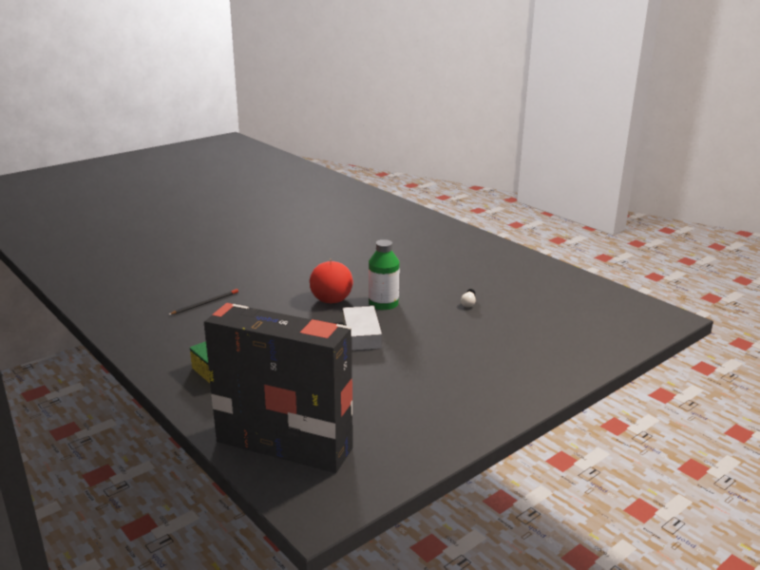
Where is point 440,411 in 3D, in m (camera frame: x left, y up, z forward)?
(-0.091, -0.191, 1.161)

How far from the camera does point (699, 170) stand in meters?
3.42

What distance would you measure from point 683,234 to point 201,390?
2.75 meters

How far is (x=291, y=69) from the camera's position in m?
4.22

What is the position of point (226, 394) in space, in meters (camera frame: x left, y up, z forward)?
(0.208, -0.149, 1.046)

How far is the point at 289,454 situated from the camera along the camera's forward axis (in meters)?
1.05

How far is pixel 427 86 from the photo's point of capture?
3882mm

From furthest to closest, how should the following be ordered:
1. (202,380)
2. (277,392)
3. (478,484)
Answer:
(478,484), (202,380), (277,392)

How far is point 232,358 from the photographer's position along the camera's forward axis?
1.01m

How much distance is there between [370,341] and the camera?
4.328ft

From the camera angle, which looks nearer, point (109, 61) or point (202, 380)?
point (202, 380)

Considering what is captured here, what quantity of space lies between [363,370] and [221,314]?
1.043ft

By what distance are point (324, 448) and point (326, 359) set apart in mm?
140

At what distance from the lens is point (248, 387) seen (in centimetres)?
102.5

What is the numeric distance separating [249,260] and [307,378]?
71.6 cm

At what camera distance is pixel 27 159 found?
7.204 ft

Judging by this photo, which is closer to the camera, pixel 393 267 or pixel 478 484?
pixel 393 267
